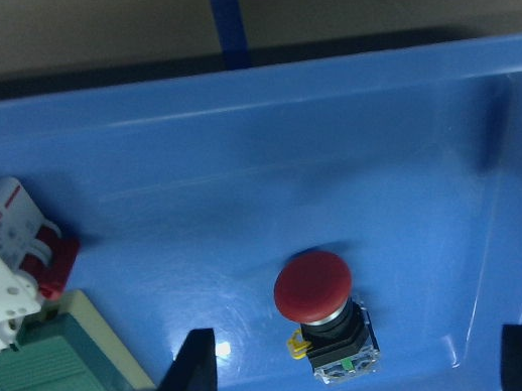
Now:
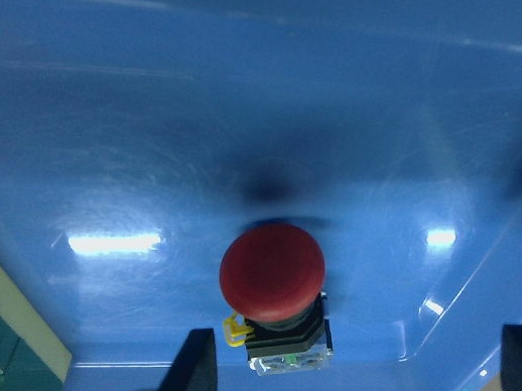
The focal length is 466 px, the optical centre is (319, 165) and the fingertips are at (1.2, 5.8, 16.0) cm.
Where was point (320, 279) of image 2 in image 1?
[349, 283]
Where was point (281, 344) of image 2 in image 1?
[334, 349]
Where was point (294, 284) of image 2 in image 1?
[329, 290]
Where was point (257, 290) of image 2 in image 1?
[301, 300]
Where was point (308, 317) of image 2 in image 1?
[350, 322]
